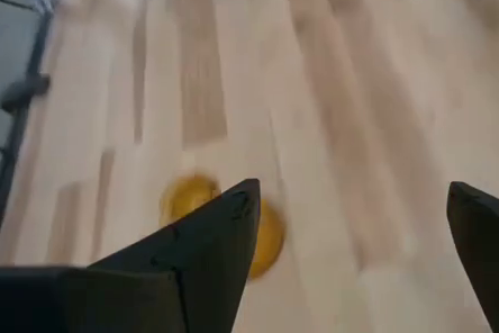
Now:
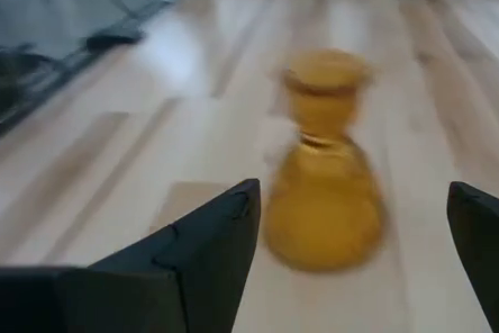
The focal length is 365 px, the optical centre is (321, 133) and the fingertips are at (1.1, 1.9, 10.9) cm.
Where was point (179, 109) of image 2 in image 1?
[115, 163]
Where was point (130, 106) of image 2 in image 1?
[78, 173]
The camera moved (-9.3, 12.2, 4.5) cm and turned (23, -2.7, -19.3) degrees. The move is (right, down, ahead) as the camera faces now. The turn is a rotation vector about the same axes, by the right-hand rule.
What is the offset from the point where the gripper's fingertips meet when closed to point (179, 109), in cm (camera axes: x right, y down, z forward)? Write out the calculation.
Same point in image 1: (115, 163)
Lens distortion: small
Corrected for the turn = (115, 163) rotated by (-23, 2.7, 19.3) degrees = (98, 243)
Shift in y = 243 - 109 = 134 px
Pixels from centre = 243 - 133 = 110 px
Depth = (focal length * move down - pixels from centre * move ahead) / shift = (365 * 12.2 - 110 * 4.5) / 134 = (4453 - 495) / 134 = 3958 / 134 = 29.5 cm
Right of the camera = (x - centre x) * depth / focal length = (179 - 321) * 29.5 / 365 = -11.5 cm
Down from the camera = (y - centre y) * depth / focal length = (109 - 133) * 29.5 / 365 = -1.9 cm
From the fingertips = (right, down, depth) - fingertips = (-11.5, -1.9, 29.5) - (1.1, 1.9, 10.9) = (-12.6, -3.8, 18.6) cm
Would the fingertips close on that exact spot? no
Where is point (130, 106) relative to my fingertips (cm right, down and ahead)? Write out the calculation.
Same point in image 1: (78, 173)
Lens distortion: small
Corrected for the turn = (78, 173) rotated by (-23, 2.7, 19.3) degrees = (58, 239)
Shift in y = 239 - 106 = 133 px
Pixels from centre = 239 - 133 = 106 px
Depth = (focal length * move down - pixels from centre * move ahead) / shift = (365 * 12.2 - 106 * 4.5) / 133 = (4453 - 477) / 133 = 3976 / 133 = 29.9 cm
Right of the camera = (x - centre x) * depth / focal length = (130 - 321) * 29.9 / 365 = -15.6 cm
Down from the camera = (y - centre y) * depth / focal length = (106 - 133) * 29.9 / 365 = -2.2 cm
From the fingertips = (right, down, depth) - fingertips = (-15.6, -2.2, 29.9) - (1.1, 1.9, 10.9) = (-16.7, -4.1, 19.0) cm
Would the fingertips close on that exact spot? no
